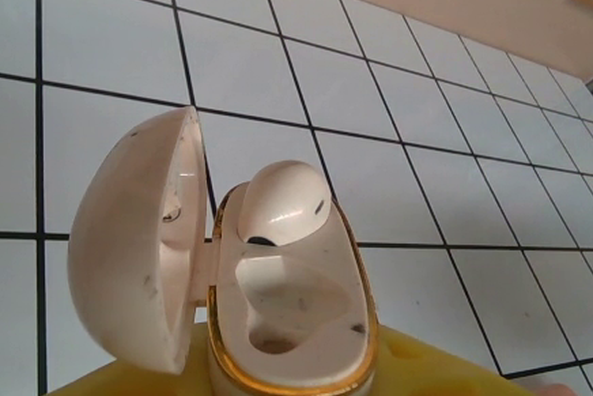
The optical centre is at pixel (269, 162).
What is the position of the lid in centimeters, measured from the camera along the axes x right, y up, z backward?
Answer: (-1.5, -0.8, -6.2)
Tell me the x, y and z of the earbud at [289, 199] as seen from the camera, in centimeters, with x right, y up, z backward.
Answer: (0.3, -0.6, -8.6)
